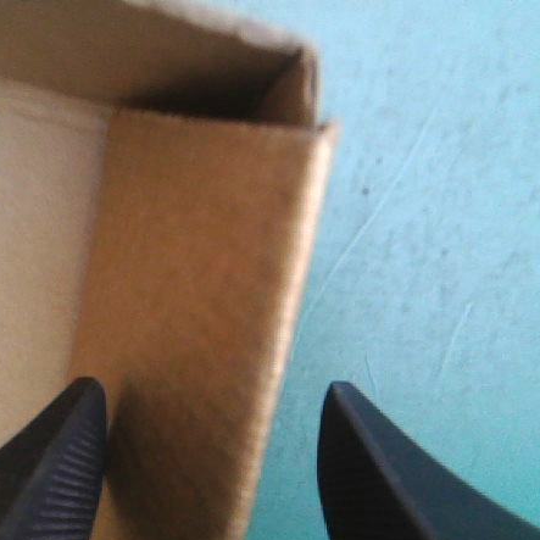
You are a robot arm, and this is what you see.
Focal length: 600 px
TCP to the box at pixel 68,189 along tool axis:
6.4 cm
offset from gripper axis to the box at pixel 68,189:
4.1 cm left, 3.3 cm up
